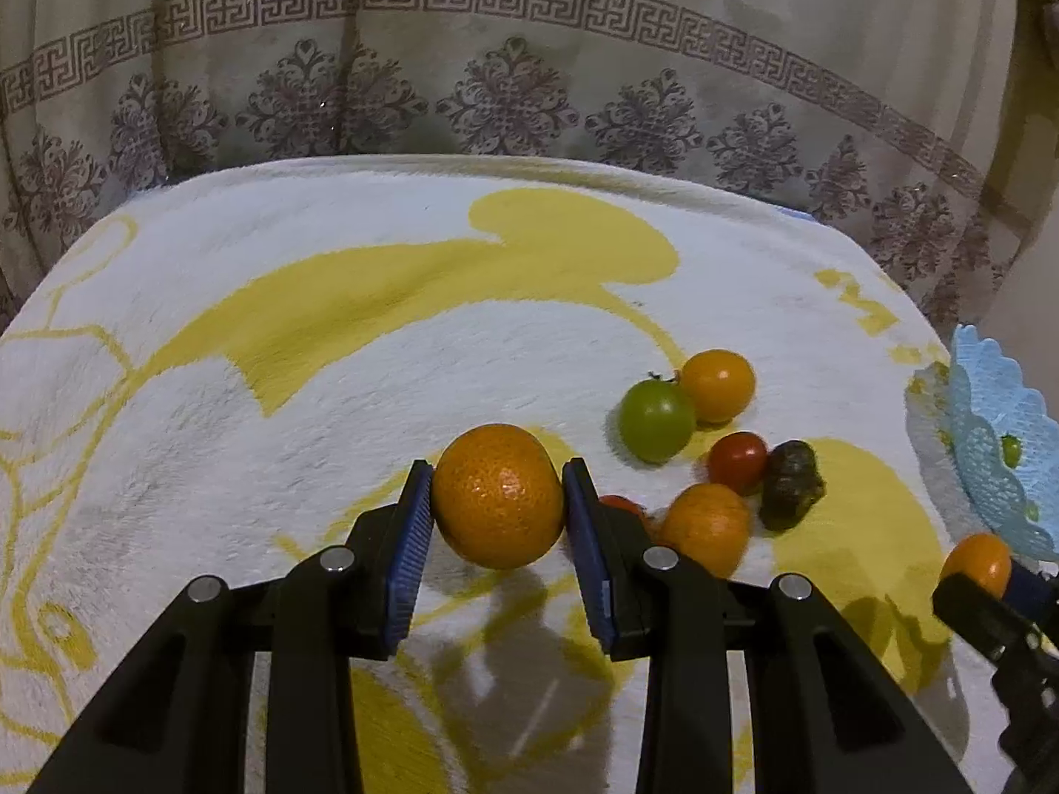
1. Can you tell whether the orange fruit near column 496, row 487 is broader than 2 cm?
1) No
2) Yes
2) Yes
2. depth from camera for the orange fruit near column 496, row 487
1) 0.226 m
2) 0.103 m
2) 0.103 m
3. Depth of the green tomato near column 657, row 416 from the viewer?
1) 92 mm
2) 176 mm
2) 176 mm
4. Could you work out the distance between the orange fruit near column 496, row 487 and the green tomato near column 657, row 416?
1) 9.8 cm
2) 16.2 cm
1) 9.8 cm
